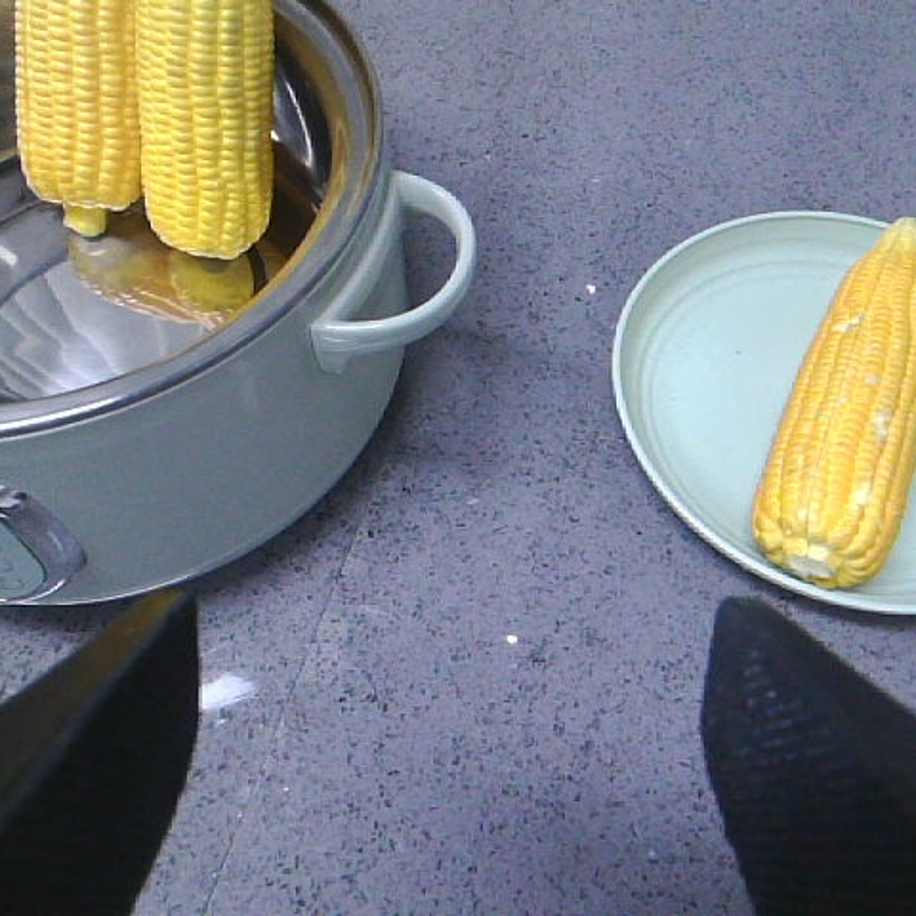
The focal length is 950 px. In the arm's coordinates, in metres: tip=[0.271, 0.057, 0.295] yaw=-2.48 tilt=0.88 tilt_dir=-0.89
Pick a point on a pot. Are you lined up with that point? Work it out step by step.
Pot: pixel (65, 447)
Going straight down, the gripper lands at: (454, 853)
Error right in the image ≈ -0.110 m
Error up in the image ≈ 0.090 m
Image right, in the arm's axes = (cos(yaw), sin(yaw)) = (cos(-2.48), sin(-2.48)) = (-0.789, -0.614)
Image up, in the arm's axes = (-sin(yaw), cos(yaw)) = (0.614, -0.789)
Move = error right * image right + error up * image up = -0.110 * (-0.789, -0.614) + 0.090 * (0.614, -0.789) = (0.142, -0.003) m
New position = tip + move = (0.271, 0.057) + (0.142, -0.003) = (0.413, 0.054) m
Distance to move = sqrt(0.142^2 + (-0.003)^2) = 0.142 m
Lined up (within 0.02 m)? 0.142 >= 0.02, so no
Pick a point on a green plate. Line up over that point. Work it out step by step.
Green plate: pixel (718, 323)
Going straight down, the gripper lands at: (454, 853)
Error right in the image ≈ 0.117 m
Error up in the image ≈ 0.223 m
Image right, in the arm's axes = (cos(yaw), sin(yaw)) = (cos(-2.48), sin(-2.48)) = (-0.789, -0.614)
Image up, in the arm's axes = (-sin(yaw), cos(yaw)) = (0.614, -0.789)
Move = error right * image right + error up * image up = 0.117 * (-0.789, -0.614) + 0.223 * (0.614, -0.789) = (0.045, -0.248) m
New position = tip + move = (0.271, 0.057) + (0.045, -0.248) = (0.316, -0.191) m
Distance to move = sqrt(0.045^2 + (-0.248)^2) = 0.252 m
Lined up already (within 0.02 m)? 0.252 >= 0.02, so no
